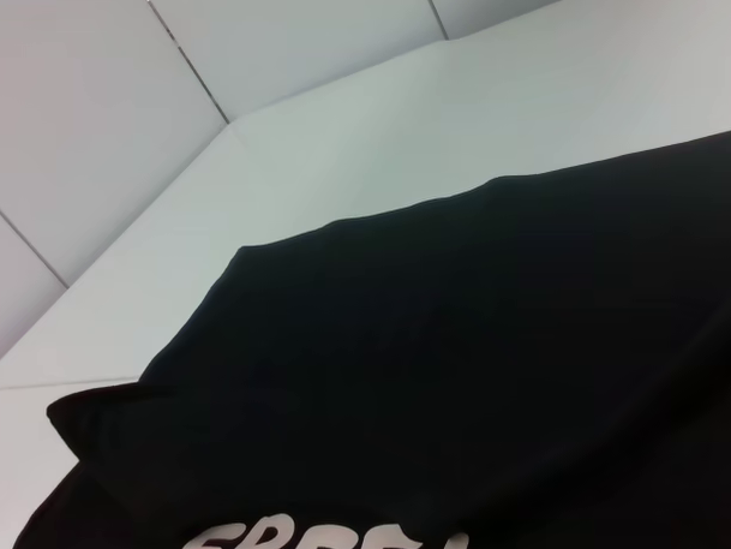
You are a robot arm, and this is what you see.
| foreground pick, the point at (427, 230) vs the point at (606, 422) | The point at (606, 422). |
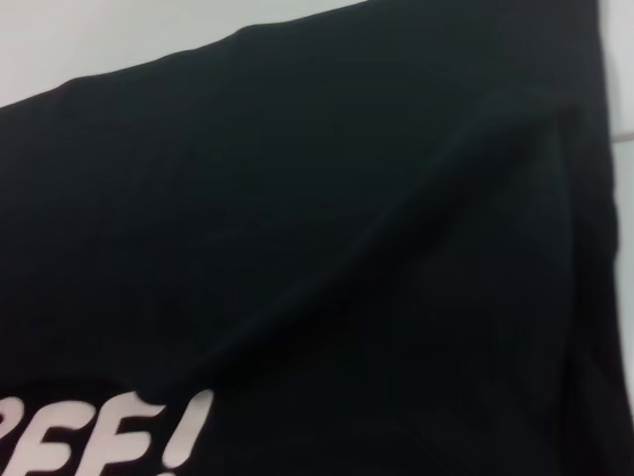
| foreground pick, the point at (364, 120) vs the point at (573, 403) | The point at (573, 403). |
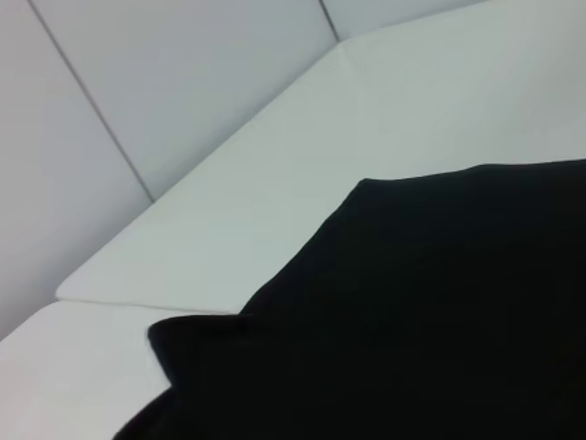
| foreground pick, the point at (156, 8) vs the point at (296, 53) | The point at (156, 8). |
